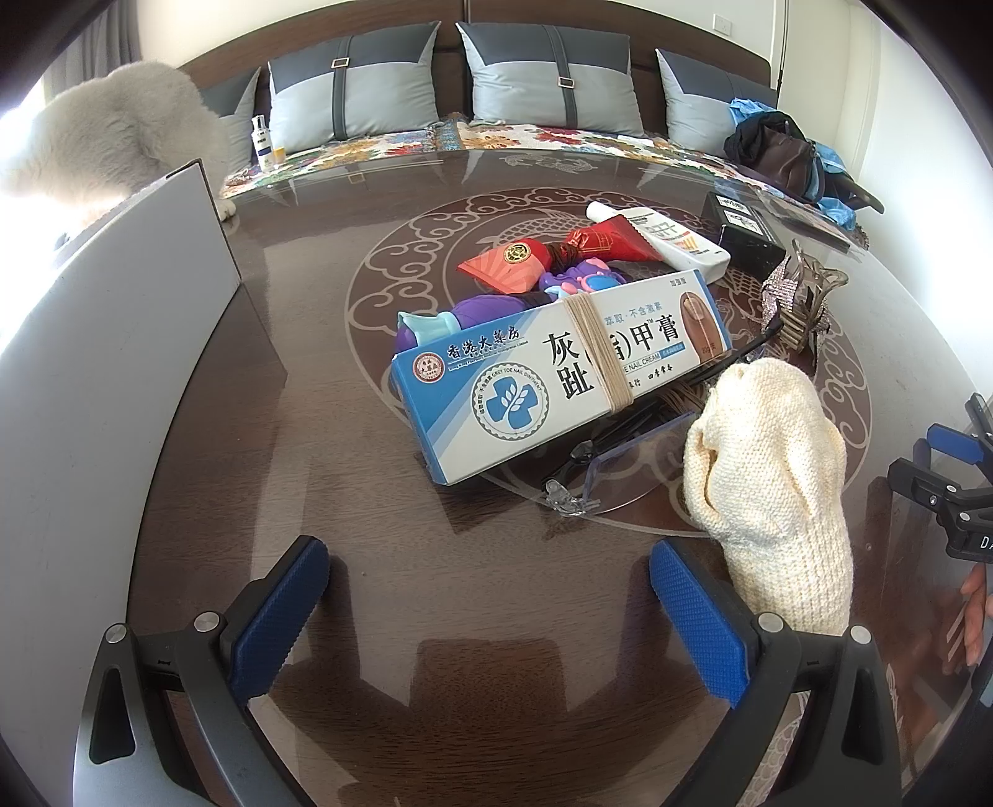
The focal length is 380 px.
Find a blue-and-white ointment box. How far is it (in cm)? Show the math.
Position in the image: (547, 367)
Edge pixels: (539, 307), (587, 423)
Size in pixels = sqrt((587 - 539)**2 + (423 - 307)**2) = 126 px
True size ~ 4.1 cm
Depth = focal length * true size / size in pixels = 380 * 4.1 / 126 = 12.4 cm
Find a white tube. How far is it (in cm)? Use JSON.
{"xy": [671, 239], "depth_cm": 21.6}
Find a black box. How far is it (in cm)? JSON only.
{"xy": [745, 230], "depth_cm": 20.7}
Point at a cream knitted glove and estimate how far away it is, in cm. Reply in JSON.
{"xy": [770, 491], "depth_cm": 8.0}
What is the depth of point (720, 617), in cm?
6.6
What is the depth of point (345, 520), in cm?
12.1
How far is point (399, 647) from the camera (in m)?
0.097
